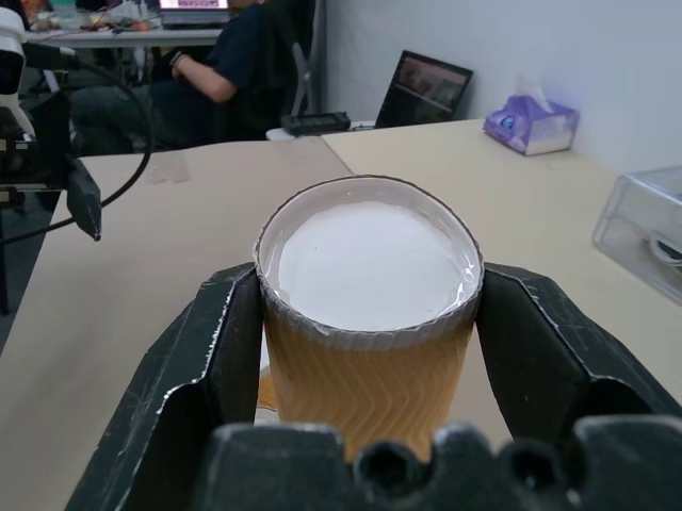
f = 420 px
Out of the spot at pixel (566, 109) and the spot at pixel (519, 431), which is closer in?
the spot at pixel (519, 431)
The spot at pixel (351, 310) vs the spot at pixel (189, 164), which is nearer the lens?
the spot at pixel (351, 310)
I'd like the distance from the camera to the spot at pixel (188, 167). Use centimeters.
63.5 centimetres
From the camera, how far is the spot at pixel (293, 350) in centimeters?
9.3 centimetres
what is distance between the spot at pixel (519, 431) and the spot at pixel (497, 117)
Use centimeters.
82.3 centimetres
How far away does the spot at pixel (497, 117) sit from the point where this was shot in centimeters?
79.4 centimetres
